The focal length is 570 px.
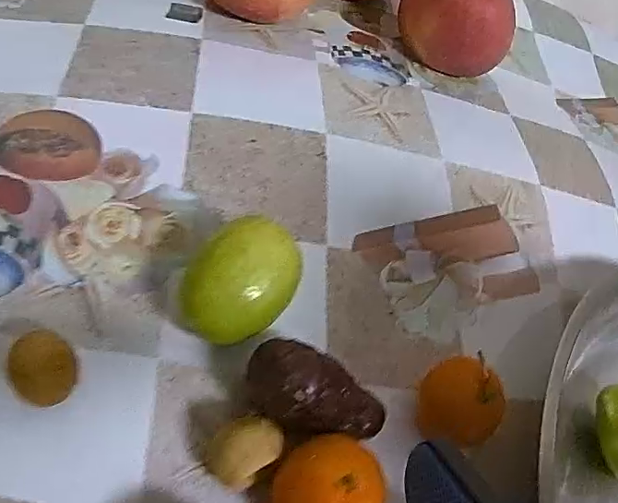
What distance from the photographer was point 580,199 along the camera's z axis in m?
0.32

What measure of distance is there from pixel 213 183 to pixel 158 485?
133 millimetres

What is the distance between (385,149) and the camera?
28.8 cm

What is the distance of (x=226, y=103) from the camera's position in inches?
10.78

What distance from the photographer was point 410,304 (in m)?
0.25

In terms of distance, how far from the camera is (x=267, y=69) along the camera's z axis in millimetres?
297

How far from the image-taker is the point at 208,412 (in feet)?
0.66

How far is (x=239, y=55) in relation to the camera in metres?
0.30

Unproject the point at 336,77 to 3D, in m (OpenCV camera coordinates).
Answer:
(0.018, -0.098, 0.311)

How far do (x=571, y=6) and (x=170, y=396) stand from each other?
1.673 feet

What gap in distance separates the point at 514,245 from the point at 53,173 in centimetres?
22.9

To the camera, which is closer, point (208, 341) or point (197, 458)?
point (197, 458)

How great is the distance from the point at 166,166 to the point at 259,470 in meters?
0.14

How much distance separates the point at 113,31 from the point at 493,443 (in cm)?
28.2

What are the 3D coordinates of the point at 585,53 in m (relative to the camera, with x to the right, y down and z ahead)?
(0.252, -0.169, 0.437)

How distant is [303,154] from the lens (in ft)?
0.89

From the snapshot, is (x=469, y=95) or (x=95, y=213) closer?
(x=95, y=213)

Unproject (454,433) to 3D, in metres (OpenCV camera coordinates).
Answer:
(0.058, 0.067, 0.204)

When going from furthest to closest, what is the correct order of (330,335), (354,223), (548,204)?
(548,204) → (354,223) → (330,335)

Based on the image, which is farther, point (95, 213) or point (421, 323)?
point (421, 323)

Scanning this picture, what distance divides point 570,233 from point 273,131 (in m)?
0.18

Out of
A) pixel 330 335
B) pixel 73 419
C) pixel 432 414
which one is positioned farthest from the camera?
pixel 330 335

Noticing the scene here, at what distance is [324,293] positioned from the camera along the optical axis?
241 mm
